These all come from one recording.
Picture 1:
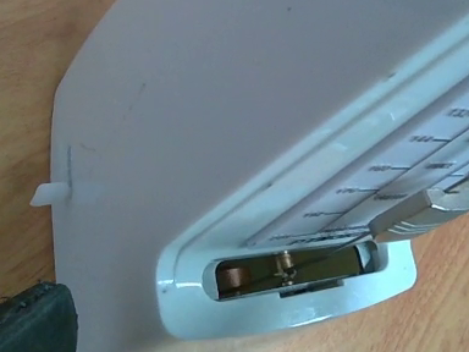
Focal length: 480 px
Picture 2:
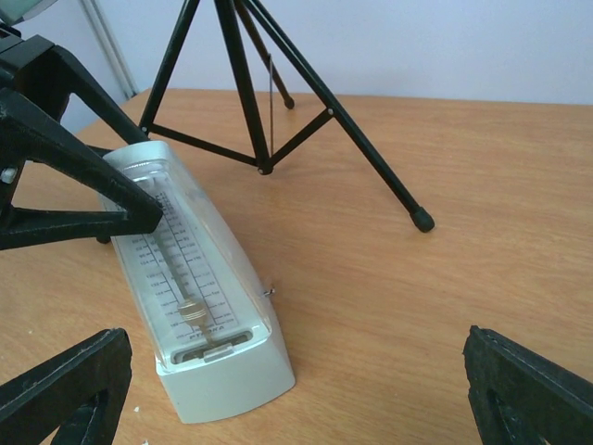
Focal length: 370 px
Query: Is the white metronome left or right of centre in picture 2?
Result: left
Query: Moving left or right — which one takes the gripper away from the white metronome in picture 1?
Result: left
